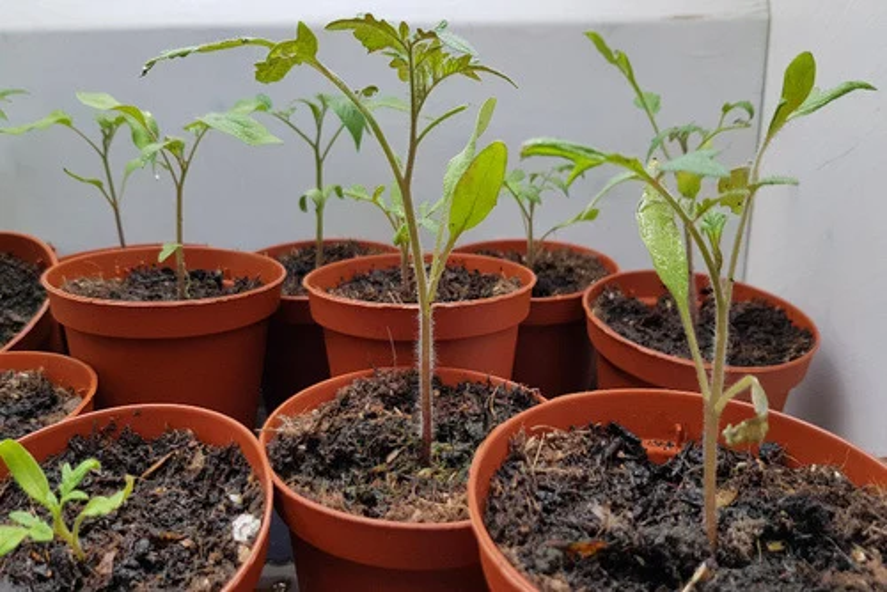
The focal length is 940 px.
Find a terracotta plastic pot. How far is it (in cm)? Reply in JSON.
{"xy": [171, 334], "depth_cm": 34.9}
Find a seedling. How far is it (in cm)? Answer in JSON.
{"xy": [701, 227], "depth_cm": 25.0}
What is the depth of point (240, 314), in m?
0.360
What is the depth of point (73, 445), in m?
0.300
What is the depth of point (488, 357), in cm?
35.4
